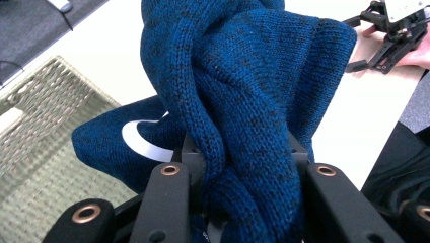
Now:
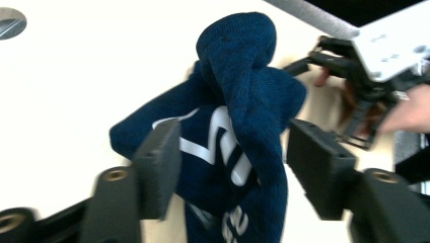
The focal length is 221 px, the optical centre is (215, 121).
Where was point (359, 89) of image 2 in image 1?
[391, 33]
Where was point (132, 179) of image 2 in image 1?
on the gripper
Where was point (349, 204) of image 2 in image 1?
on the gripper
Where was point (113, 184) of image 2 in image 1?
on the gripper
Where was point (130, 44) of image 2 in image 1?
out of view
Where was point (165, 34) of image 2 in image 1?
out of view
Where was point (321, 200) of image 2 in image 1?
on the gripper
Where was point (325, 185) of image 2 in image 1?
on the gripper
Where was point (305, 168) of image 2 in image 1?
on the gripper
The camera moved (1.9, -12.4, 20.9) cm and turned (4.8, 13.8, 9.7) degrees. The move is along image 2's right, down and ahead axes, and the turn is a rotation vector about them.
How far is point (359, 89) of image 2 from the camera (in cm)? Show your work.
Match in image 1: (391, 33)
Lens distortion: small
Corrected for the turn = (391, 33) rotated by (-4.8, -13.8, -9.7) degrees = (301, 44)
Parallax in x = 301 - 359 = -58 px
Pixels from centre = 301 - 215 = 86 px
Depth = (focal length · move right - pixels from centre · move ahead) / parallax = (221 · 1.9 - 86 · 20.9) / (-58) = (419.9 - 1797.4) / (-58) = -1377.5 / (-58) = 23.8 cm
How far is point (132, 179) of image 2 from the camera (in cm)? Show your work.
Match in image 1: it moves with the camera, so can't triangulate
Depth ≈ 6.6 cm
